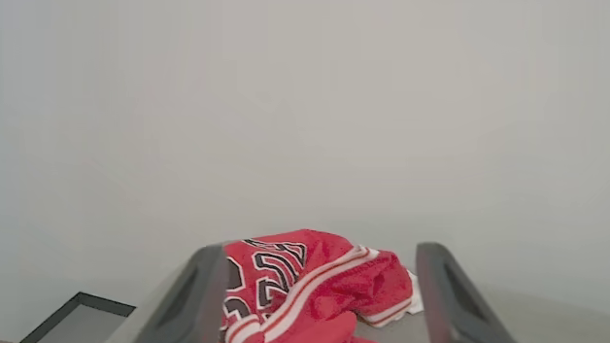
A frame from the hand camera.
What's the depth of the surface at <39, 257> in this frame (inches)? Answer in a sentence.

By my estimate, the surface at <39, 257> is 32.2 in from the camera.

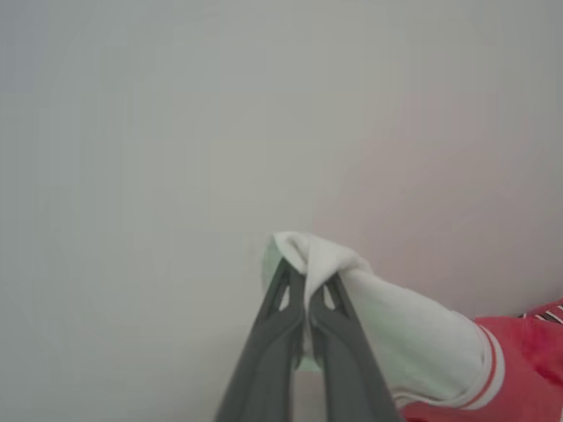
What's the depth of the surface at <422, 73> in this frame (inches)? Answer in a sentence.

By my estimate, the surface at <422, 73> is 9.4 in from the camera.

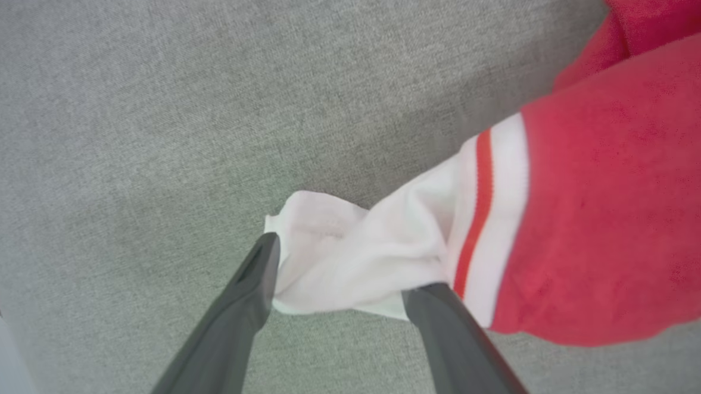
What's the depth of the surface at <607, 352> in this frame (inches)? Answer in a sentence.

By my estimate, the surface at <607, 352> is 5.3 in from the camera.

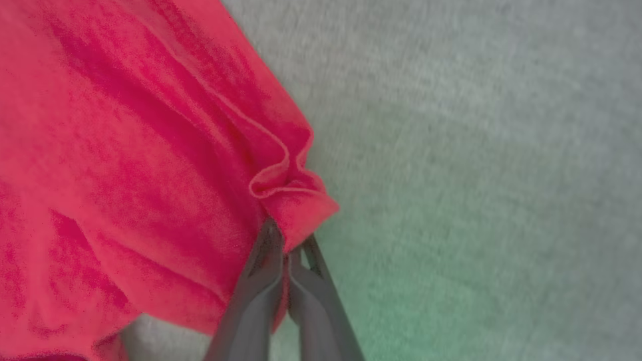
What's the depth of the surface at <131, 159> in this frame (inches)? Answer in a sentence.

By my estimate, the surface at <131, 159> is 4.0 in from the camera.

